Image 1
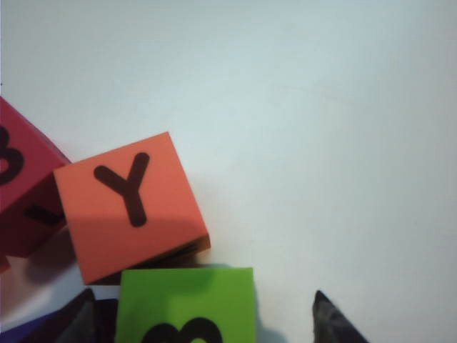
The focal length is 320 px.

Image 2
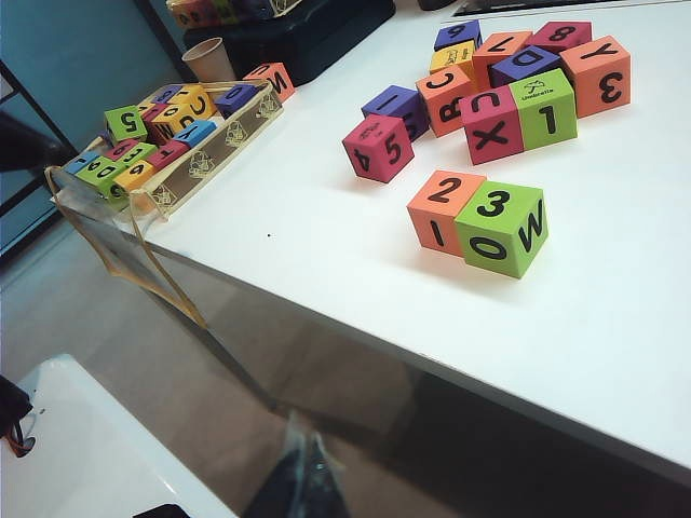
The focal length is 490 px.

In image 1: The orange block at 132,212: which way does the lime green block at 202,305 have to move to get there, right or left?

left

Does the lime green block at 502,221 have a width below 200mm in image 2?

yes

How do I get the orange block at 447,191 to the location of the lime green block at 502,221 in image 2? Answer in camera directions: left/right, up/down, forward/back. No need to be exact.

right 32mm / down 29mm / back 47mm

